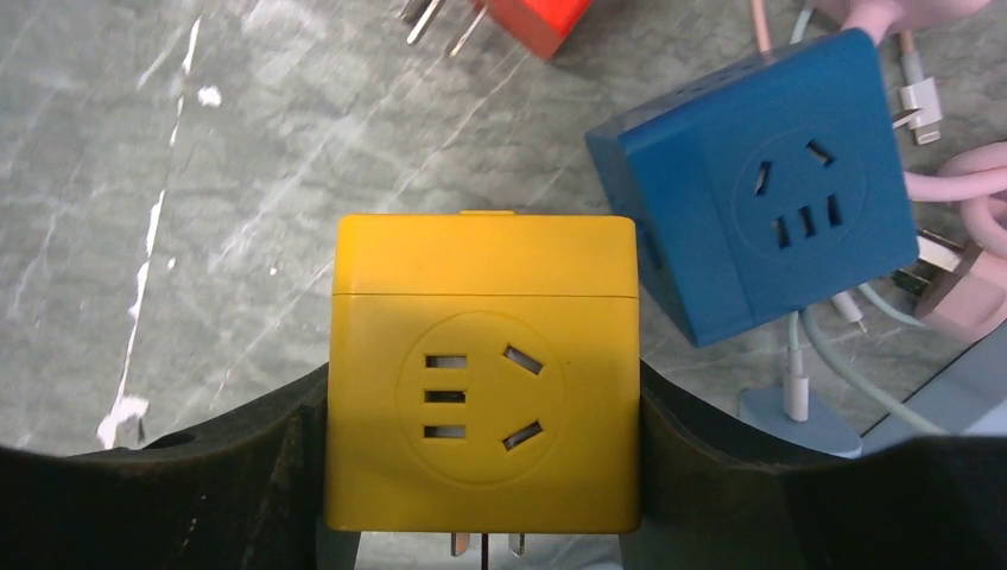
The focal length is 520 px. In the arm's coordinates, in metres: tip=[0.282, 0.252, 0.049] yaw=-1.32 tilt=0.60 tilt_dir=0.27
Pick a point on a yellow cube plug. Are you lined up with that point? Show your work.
Yellow cube plug: pixel (483, 368)
Spot straight below the gripper: (492, 347)
Offset right in the image ≈ 0.001 m
Offset up in the image ≈ 0.015 m (as if seen from straight overhead; perspective puts the point's pixel below the landing spot)
Image right, in the arm's axes = (cos(yaw), sin(yaw)) = (cos(-1.32), sin(-1.32)) = (0.248, -0.969)
Image up, in the arm's axes = (-sin(yaw), cos(yaw)) = (0.969, 0.248)
Move = offset right × image right + offset up × image up = 0.001 × (0.248, -0.969) + 0.015 × (0.969, 0.248) = (0.015, 0.003) m
New position = tip + move = (0.282, 0.252) + (0.015, 0.003) = (0.297, 0.255) m
Length of the move = √(0.015² + 0.003²) = 0.015 m
Lined up (within 0.02 m)? 0.015 < 0.02, so yes
